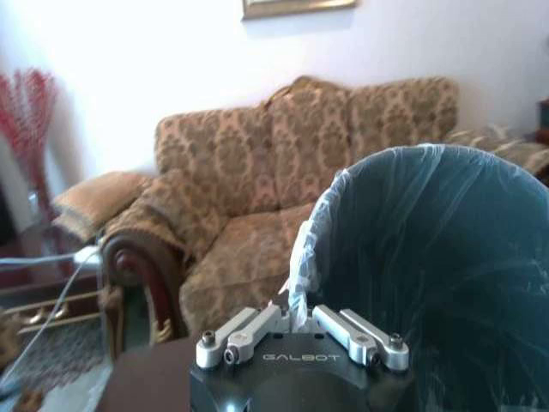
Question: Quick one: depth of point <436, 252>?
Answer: 0.28 meters

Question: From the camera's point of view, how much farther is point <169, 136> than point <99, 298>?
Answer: 0.36 meters

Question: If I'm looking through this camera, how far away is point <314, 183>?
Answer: 1.84 meters

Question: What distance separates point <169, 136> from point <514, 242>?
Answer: 1.77 meters

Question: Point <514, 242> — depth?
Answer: 0.25 meters

